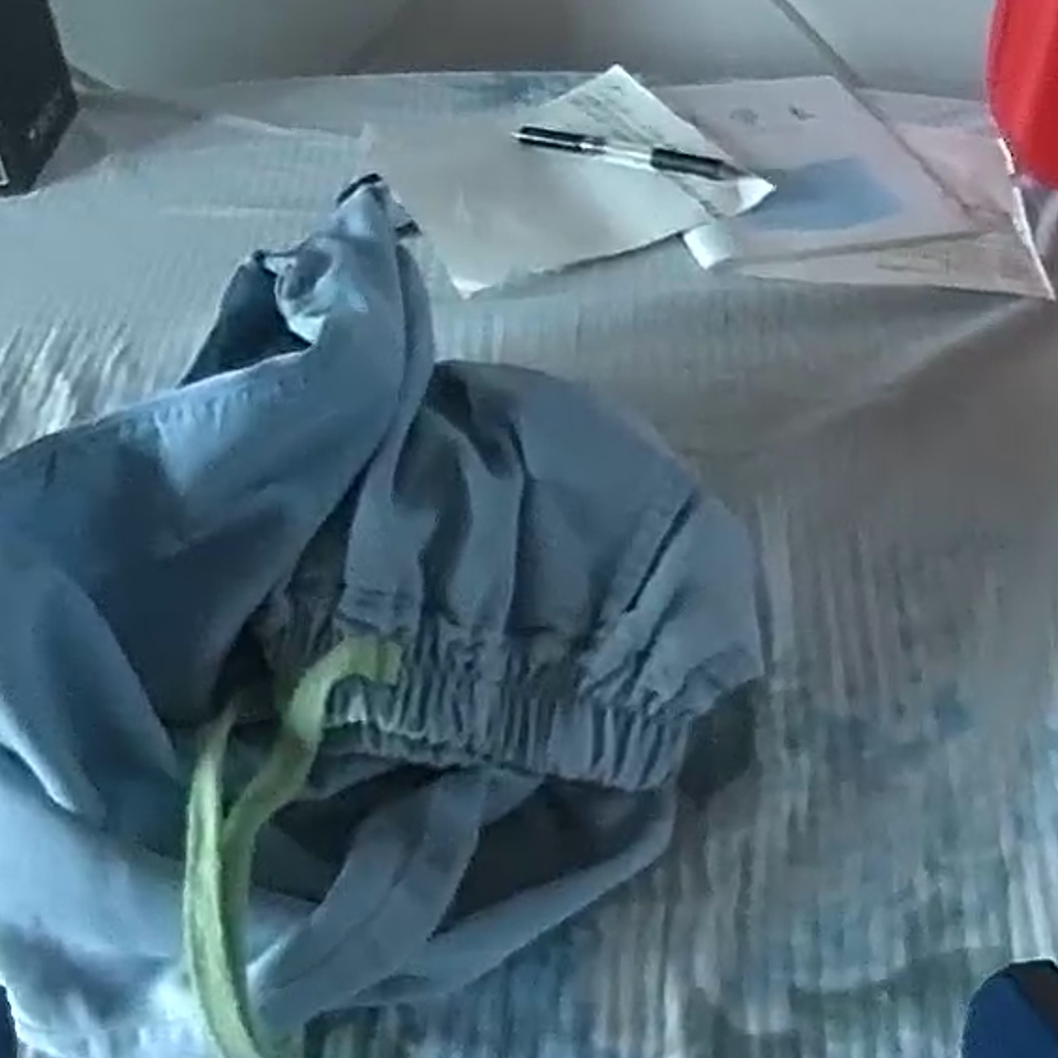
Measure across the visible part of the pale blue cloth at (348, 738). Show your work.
Actual size ≈ 20.1 cm
Endpoints: (96, 419), (516, 950)
Size in the image = √((516 − 96)² + (950 − 419)²) = 677 px
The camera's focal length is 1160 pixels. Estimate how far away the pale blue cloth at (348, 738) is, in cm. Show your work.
Distance from the camera = focal length × actual size ÷ size in the image = 1160 × 20.1 ÷ 677 = 34.4 cm
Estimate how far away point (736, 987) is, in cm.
34.0
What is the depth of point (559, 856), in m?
0.36
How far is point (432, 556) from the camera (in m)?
0.35
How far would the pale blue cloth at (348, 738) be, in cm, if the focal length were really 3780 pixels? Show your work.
Distance from the camera = focal length × actual size ÷ size in the image = 3780 × 20.1 ÷ 677 = 112.2 cm
